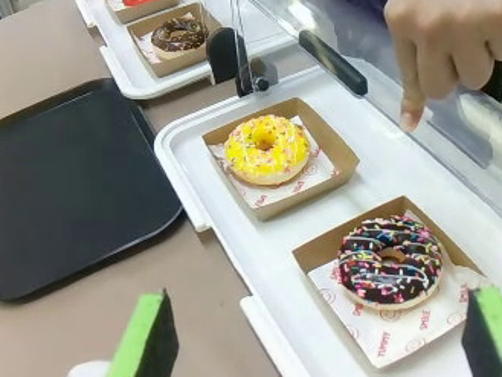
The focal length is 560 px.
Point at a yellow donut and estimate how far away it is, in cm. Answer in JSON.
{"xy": [269, 147], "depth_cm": 59.6}
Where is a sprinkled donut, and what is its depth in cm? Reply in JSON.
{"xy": [391, 258], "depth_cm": 46.5}
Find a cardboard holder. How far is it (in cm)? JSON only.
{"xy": [336, 150], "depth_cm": 58.0}
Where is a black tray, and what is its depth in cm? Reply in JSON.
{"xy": [69, 190], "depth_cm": 63.3}
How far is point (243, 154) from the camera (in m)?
0.58
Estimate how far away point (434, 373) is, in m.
0.39
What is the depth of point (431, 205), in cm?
52.6
